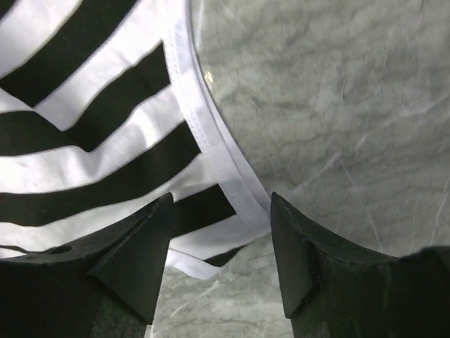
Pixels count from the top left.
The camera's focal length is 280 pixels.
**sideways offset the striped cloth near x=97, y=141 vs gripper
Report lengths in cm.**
7.1 to the left

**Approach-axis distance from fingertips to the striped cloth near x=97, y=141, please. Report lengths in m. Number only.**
0.030

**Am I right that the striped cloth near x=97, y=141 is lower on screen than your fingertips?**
no

